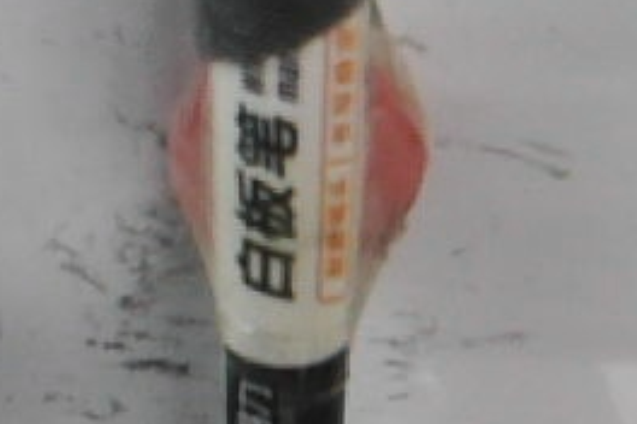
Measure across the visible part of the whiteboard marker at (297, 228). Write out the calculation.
Actual size ≈ 2.4 cm
Edges: (191, 228), (401, 228)
Size in pixels = 401 - 191 = 210 px
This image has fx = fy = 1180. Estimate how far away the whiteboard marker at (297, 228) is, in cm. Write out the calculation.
Distance from the camera = focal length × actual size / size in pixels = 1180 × 2.4 / 210 = 13.5 cm
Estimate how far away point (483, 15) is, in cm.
13.5
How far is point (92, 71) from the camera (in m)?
0.14
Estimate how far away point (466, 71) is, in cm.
13.9
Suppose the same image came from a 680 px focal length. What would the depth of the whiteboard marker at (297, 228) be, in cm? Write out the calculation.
Distance from the camera = focal length × actual size / size in pixels = 680 × 2.4 / 210 = 7.8 cm
